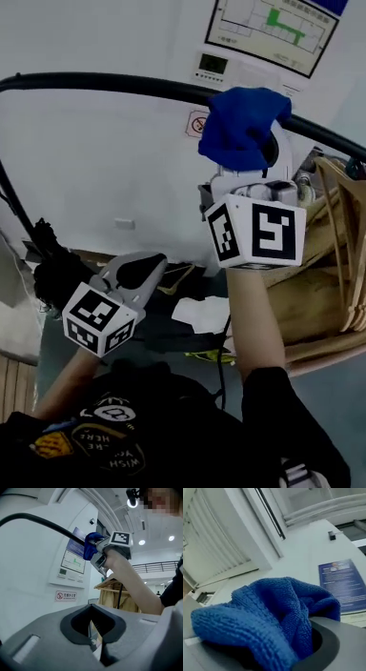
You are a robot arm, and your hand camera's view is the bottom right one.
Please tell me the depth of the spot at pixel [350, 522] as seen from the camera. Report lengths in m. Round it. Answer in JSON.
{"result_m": 1.62}
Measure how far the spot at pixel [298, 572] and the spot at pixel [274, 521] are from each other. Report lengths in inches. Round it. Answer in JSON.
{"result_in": 66}
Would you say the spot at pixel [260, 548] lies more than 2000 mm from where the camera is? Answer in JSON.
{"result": false}
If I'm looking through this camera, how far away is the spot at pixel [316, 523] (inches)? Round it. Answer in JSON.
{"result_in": 74}
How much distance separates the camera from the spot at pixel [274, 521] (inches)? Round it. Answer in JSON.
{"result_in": 71}
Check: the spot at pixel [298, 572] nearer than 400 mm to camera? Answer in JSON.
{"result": false}
